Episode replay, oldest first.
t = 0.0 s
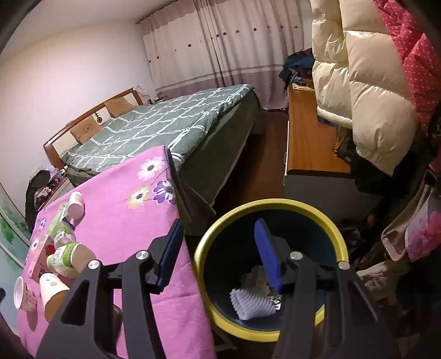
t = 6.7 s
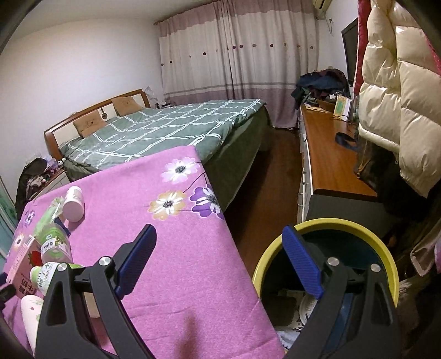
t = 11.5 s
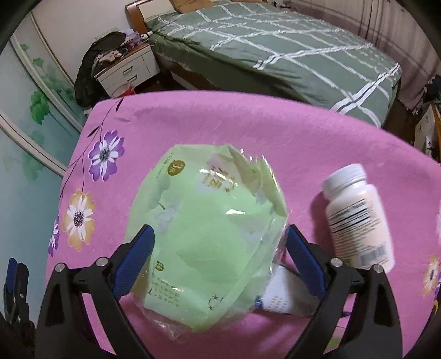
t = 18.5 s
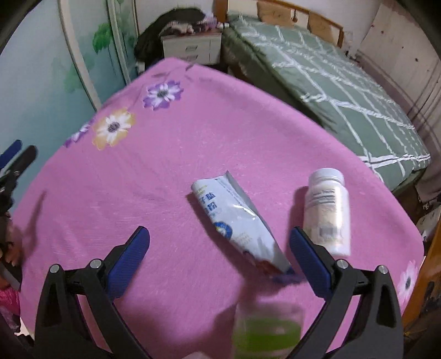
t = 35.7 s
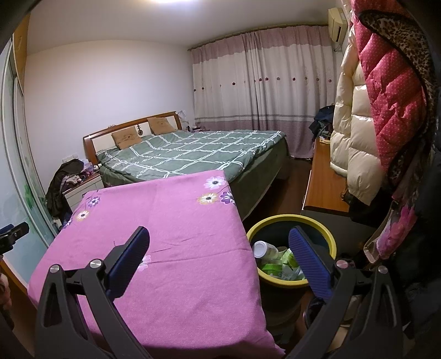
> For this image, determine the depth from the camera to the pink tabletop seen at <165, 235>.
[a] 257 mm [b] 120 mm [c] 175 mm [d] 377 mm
d
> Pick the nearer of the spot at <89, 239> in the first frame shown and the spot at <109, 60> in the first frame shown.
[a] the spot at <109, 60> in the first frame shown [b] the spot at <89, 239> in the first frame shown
b
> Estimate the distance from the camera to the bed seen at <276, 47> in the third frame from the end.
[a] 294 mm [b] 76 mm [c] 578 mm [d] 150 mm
c
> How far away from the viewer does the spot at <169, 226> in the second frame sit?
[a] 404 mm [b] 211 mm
b
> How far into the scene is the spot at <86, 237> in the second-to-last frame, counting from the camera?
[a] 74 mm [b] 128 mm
b
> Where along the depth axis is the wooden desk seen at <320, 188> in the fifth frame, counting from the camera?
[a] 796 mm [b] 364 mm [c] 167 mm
a
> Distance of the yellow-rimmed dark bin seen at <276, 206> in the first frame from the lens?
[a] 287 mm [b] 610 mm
a
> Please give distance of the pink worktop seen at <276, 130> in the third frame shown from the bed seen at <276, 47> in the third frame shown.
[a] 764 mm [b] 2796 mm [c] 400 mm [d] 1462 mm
a
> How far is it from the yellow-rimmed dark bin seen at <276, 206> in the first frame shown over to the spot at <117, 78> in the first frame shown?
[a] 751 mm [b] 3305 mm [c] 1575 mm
b
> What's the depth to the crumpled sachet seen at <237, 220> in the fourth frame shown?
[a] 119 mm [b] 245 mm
a
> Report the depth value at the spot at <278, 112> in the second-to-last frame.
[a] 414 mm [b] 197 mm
b
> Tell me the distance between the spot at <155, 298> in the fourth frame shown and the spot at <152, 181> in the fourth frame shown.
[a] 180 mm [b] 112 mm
b
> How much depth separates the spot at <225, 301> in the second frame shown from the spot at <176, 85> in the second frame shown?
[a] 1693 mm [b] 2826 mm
b
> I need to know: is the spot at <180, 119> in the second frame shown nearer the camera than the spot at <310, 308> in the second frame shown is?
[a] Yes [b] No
b
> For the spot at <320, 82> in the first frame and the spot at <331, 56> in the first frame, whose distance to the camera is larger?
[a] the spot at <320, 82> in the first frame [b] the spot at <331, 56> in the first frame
a
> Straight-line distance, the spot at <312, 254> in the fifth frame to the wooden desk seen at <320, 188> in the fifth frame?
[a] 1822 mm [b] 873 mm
b
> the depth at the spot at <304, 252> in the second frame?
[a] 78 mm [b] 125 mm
a
